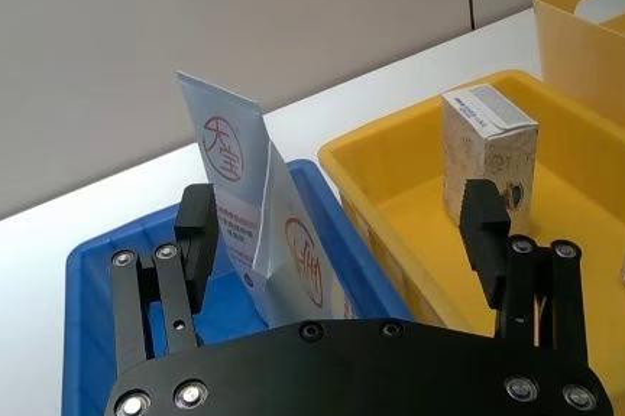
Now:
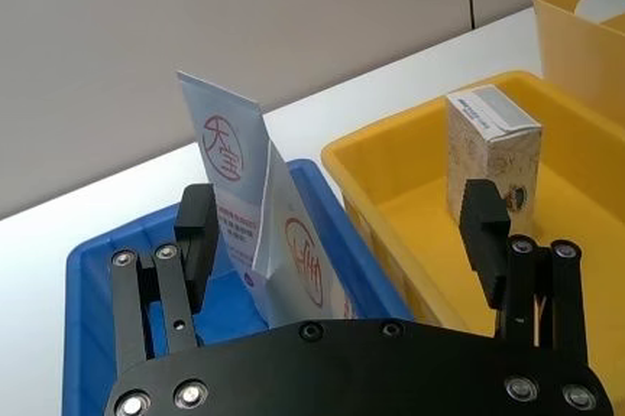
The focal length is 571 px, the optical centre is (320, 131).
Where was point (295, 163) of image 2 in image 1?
[295, 164]
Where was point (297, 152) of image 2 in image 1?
[297, 152]
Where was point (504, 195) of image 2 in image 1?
[502, 193]
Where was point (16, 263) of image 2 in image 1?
[16, 263]
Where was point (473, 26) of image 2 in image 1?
[473, 27]
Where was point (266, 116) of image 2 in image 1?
[267, 116]
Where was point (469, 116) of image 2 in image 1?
[466, 114]
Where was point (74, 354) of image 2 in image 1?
[73, 353]
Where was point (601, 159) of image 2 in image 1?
[599, 159]
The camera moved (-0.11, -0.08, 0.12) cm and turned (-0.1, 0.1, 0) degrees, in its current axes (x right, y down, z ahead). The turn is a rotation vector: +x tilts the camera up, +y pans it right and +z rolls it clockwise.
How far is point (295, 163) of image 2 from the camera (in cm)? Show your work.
Match in image 1: (295, 164)
Lens distortion: small
Corrected for the turn = (295, 164) rotated by (0.1, -0.1, 0) degrees = (294, 163)
Shift in x = 294 - 295 = -1 px, too small to triangulate
Depth ≈ 39.5 cm
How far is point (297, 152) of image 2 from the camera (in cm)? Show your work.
Match in image 1: (297, 152)
Lens distortion: small
Corrected for the turn = (297, 152) rotated by (0.1, -0.1, 0) degrees = (296, 151)
Shift in x = 296 - 297 = -1 px, too small to triangulate
Depth ≈ 52.6 cm
